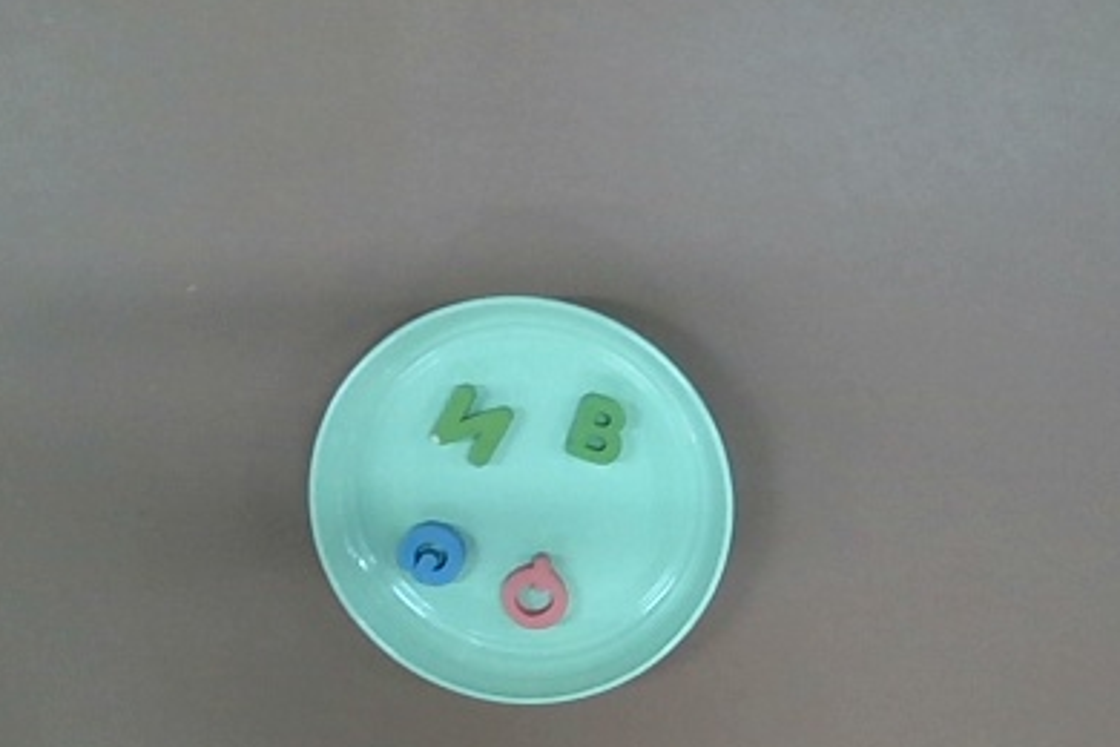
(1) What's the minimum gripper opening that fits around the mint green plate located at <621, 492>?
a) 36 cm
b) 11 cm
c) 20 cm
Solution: c
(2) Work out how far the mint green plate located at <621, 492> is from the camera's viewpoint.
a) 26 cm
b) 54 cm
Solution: b
